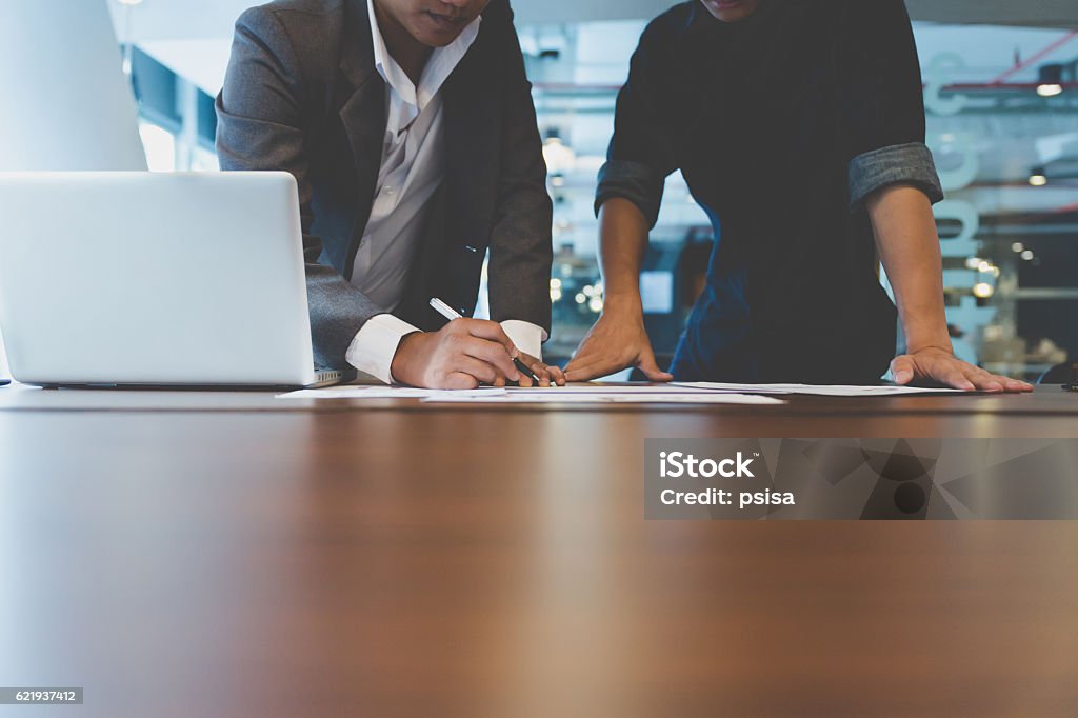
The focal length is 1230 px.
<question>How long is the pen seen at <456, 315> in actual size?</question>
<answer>about 14 cm</answer>
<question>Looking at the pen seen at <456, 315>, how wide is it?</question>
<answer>about 1 cm</answer>
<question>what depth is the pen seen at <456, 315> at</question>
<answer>about 126 cm</answer>
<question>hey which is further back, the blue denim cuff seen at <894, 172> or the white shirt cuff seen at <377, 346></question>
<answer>the blue denim cuff</answer>
